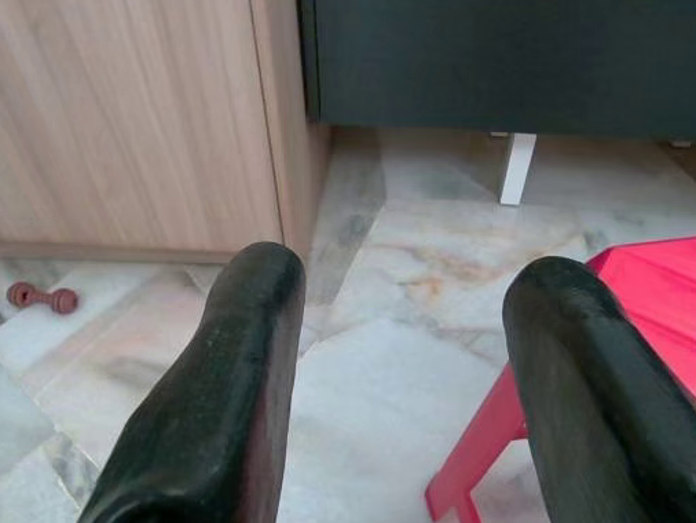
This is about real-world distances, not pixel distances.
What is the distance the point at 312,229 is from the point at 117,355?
37.6 cm

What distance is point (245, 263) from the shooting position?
0.315ft

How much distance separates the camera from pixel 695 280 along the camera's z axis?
0.346 m

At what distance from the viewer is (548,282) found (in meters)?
0.091

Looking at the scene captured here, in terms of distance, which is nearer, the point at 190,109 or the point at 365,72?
the point at 190,109

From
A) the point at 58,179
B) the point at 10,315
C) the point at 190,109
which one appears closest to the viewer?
the point at 190,109

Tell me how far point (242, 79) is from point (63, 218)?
1.278ft

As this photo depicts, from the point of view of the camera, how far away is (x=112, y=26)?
0.632m

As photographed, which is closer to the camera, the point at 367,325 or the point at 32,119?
the point at 32,119

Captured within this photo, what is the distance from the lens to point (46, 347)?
2.842ft

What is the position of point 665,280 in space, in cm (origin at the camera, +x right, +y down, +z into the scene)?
(19.8, 1.2, 34.8)

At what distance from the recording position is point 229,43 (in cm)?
63.3

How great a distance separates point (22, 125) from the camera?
0.742m

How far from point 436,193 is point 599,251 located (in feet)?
1.062

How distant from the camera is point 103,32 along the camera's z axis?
0.637m

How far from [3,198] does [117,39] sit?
1.151ft

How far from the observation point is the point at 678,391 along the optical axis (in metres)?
0.064

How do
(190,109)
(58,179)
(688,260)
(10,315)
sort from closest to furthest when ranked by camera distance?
(688,260) < (190,109) < (58,179) < (10,315)

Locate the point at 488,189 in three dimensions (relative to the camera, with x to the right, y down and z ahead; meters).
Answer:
(0.285, -0.145, 1.141)

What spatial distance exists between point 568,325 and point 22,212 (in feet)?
3.075

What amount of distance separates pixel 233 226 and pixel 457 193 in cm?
49.2

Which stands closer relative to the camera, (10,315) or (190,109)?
(190,109)

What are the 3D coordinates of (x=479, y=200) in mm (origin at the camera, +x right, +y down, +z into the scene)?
(260, -120, 1116)
